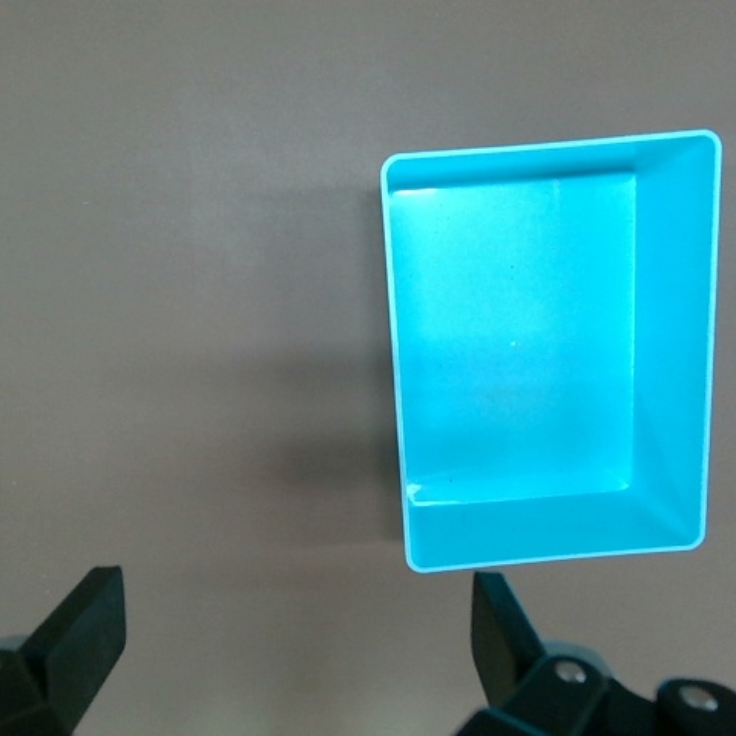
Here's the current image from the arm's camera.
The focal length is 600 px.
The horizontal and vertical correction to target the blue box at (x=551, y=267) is 20.0 centimeters to the right and 10.8 centimeters up.
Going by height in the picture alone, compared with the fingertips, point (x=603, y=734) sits lower.
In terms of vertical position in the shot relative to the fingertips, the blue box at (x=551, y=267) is further up.
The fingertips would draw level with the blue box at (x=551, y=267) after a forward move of 37.8 centimeters.
